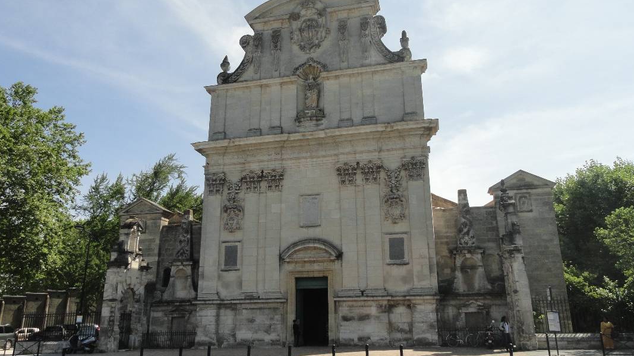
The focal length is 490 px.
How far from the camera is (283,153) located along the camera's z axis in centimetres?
2502

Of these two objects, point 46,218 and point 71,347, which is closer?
point 71,347

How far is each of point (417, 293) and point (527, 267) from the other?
653 centimetres

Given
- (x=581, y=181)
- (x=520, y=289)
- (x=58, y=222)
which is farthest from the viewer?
(x=581, y=181)

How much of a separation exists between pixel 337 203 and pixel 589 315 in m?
12.7

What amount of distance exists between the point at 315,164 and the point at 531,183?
11.2m

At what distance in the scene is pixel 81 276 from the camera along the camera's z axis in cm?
3980

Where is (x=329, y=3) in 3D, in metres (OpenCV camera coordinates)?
(0.69, -9.61, 26.68)

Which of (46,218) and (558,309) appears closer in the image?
(558,309)

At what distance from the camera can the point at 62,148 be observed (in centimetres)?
2892

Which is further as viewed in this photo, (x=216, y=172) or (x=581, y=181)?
(x=581, y=181)

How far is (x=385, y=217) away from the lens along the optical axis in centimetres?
2303

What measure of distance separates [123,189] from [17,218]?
18.0m

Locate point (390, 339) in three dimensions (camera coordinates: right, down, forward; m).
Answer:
(3.23, 7.09, 21.44)

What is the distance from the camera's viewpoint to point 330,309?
73.8ft

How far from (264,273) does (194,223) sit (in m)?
5.88

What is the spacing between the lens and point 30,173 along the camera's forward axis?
26735mm

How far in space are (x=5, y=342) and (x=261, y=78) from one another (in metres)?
18.3

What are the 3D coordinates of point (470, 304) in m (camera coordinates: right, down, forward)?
(6.83, 5.59, 21.63)

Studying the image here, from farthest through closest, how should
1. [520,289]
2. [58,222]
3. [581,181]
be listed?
[581,181] → [58,222] → [520,289]

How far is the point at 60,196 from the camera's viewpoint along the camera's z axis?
28419mm

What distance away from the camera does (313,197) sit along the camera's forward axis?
24133 mm

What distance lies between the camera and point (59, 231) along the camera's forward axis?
1091 inches
